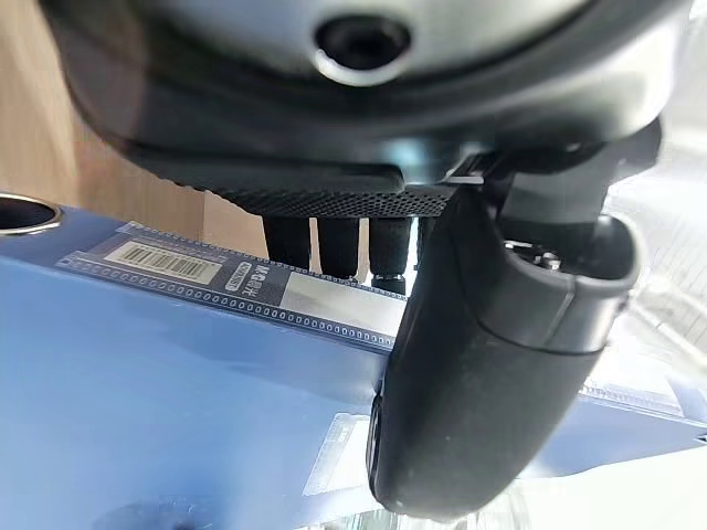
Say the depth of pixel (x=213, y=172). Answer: Looks like 0.064 m.
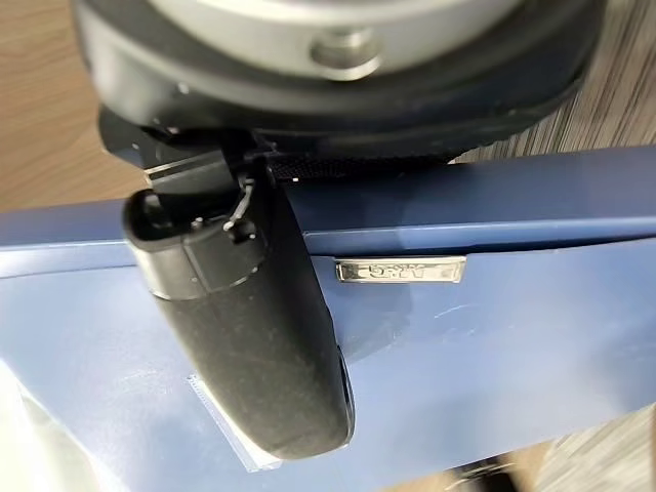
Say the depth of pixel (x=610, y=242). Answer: Looks like 0.110 m.
